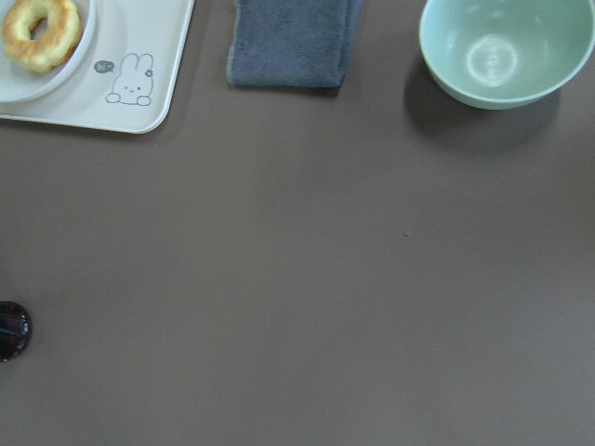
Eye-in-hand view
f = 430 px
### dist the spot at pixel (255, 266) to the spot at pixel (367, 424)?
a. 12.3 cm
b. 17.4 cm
b

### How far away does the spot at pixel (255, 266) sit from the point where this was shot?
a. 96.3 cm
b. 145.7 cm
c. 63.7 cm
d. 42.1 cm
d

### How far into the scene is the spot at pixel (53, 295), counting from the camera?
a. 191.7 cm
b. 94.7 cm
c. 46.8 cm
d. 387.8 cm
c

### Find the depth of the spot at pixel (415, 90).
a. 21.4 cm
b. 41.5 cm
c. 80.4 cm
b

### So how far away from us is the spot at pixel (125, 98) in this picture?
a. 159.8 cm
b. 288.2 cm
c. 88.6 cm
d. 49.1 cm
d

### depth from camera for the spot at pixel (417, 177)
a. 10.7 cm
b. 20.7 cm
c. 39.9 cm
c

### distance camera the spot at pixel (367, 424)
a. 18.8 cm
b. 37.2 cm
b

